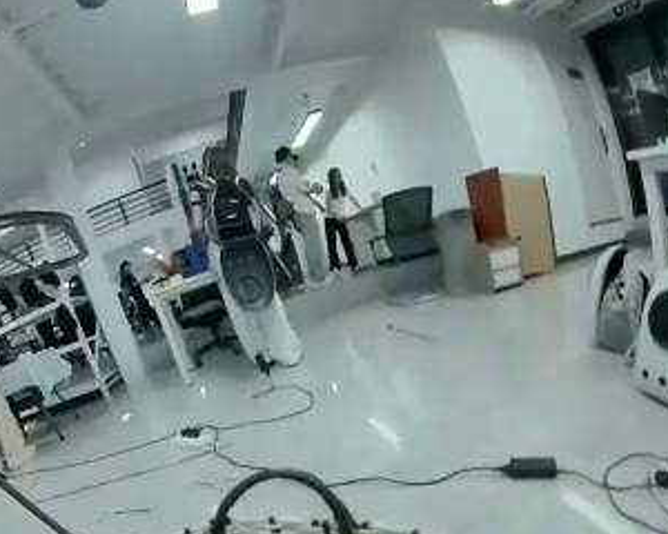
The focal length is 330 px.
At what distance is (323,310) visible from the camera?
3677 mm

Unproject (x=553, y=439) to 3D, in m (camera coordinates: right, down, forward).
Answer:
(0.658, 0.431, 0.839)

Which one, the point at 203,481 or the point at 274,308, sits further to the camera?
the point at 274,308

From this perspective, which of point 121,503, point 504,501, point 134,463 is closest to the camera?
point 504,501

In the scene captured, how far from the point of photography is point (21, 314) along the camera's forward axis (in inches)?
88.72

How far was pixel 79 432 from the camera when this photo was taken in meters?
1.666

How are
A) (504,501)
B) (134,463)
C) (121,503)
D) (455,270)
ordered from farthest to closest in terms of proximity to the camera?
1. (455,270)
2. (134,463)
3. (121,503)
4. (504,501)

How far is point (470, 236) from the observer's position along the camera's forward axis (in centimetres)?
321.5

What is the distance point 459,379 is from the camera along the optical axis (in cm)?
137.7

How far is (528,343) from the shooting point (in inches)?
63.18

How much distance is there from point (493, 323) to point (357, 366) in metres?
0.890

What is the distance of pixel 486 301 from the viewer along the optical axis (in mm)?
2605

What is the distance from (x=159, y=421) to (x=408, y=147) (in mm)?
3874

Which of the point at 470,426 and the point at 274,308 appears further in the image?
the point at 274,308

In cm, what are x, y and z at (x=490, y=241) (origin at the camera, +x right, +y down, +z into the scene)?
(137.2, -26.9, 306.3)

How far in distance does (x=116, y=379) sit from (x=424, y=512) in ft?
10.867

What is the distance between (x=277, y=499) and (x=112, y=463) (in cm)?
99.1

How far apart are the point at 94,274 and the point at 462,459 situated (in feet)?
11.476

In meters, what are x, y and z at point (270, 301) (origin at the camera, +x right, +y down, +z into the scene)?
(-0.380, 0.201, 2.039)

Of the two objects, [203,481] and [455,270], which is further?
[455,270]

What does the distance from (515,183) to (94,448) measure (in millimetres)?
3859

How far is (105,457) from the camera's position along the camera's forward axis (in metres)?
1.225

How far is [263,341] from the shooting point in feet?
6.897
